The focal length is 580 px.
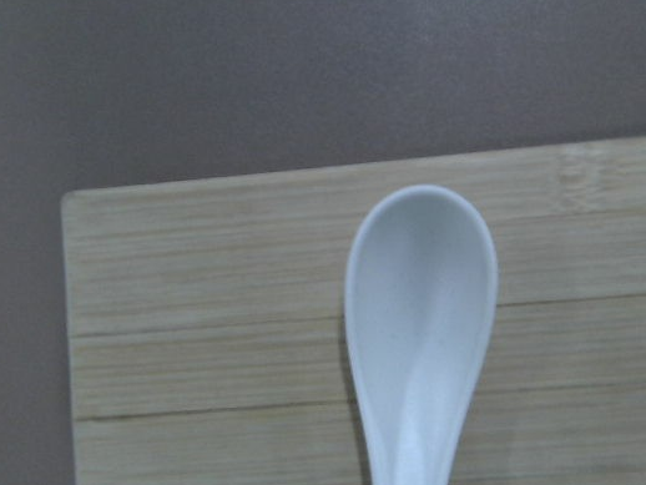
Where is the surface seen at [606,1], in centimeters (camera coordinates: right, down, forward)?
(8.4, -7.1, 16.9)

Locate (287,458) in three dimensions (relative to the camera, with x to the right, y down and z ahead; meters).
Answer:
(-0.010, 0.058, 0.154)

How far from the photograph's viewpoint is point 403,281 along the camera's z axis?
14.6cm

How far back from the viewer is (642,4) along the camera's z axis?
16.8cm

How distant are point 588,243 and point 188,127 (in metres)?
0.120

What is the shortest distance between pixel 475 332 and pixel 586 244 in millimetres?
39

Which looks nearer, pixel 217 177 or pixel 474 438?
pixel 474 438

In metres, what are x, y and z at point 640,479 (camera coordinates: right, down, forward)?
(0.082, 0.061, 0.144)

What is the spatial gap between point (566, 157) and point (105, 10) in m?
0.145

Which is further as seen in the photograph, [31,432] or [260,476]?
[31,432]

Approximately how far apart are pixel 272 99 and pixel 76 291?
79 mm

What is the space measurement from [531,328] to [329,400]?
57mm

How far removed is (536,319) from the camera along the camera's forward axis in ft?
0.491

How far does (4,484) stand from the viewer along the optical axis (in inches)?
6.90

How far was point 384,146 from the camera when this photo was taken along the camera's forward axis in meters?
0.172

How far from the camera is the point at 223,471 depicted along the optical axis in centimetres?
15.6

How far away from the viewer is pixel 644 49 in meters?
0.167

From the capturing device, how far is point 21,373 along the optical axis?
177 mm

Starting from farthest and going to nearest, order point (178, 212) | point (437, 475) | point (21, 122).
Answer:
1. point (21, 122)
2. point (178, 212)
3. point (437, 475)

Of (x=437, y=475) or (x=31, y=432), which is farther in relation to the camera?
(x=31, y=432)

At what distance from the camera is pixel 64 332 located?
177 millimetres

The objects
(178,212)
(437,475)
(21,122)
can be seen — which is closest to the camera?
(437,475)

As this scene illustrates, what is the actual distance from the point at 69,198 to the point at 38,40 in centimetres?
5.7
